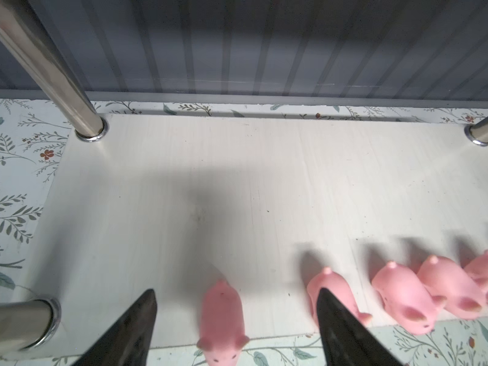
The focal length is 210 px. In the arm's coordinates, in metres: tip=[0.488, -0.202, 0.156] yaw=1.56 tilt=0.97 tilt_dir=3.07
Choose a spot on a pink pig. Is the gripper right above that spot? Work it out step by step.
Pink pig: pixel (222, 342)
Going straight down, the gripper lands at: (227, 303)
Offset right in the picture: about -0.004 m
Offset up in the picture: about -0.020 m
Picture right, in the arm's axes = (cos(yaw), sin(yaw)) = (cos(1.56), sin(1.56)) = (0.011, 1.000)
Picture up, in the arm's axes = (-sin(yaw), cos(yaw)) = (-1.000, 0.011)
Move = offset right * picture right + offset up * picture up = -0.004 * (0.011, 1.000) + (-0.020) * (-1.000, 0.011) = (0.020, -0.004) m
Target = tip + move = (0.488, -0.202) + (0.020, -0.004) = (0.508, -0.206) m
Distance to move = sqrt(0.020^2 + (-0.004)^2) = 0.02040 m
Lined up (within 0.02 m)? 0.02040 >= 0.02, so no
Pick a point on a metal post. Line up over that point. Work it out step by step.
Metal post: pixel (8, 17)
Going straight down, the gripper lands at: (227, 303)
Offset right in the picture: about -0.133 m
Offset up in the picture: about 0.136 m
Picture right, in the arm's axes = (cos(yaw), sin(yaw)) = (cos(1.56), sin(1.56)) = (0.011, 1.000)
Picture up, in the arm's axes = (-sin(yaw), cos(yaw)) = (-1.000, 0.011)
Move = offset right * picture right + offset up * picture up = -0.133 * (0.011, 1.000) + 0.136 * (-1.000, 0.011) = (-0.137, -0.132) m
Target = tip + move = (0.488, -0.202) + (-0.137, -0.132) = (0.351, -0.334) m
Distance to move = sqrt((-0.137)^2 + (-0.132)^2) = 0.190 m
Lined up already (within 0.02 m)? 0.190 >= 0.02, so no
